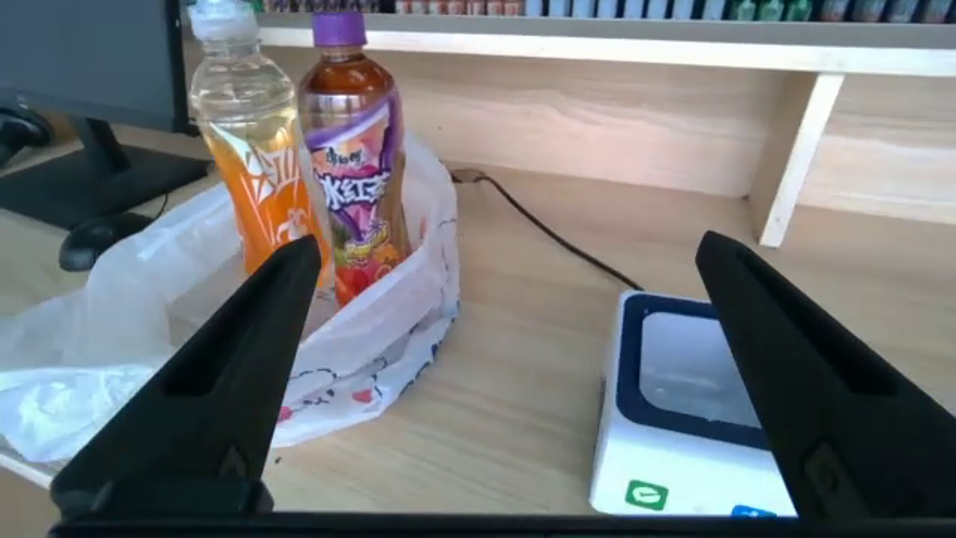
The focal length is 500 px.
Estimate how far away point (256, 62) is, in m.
0.327
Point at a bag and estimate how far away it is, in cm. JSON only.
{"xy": [87, 344], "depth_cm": 30.9}
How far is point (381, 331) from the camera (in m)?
0.313
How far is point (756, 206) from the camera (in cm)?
49.7
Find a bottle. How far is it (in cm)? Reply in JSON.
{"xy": [350, 105], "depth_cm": 28.8}
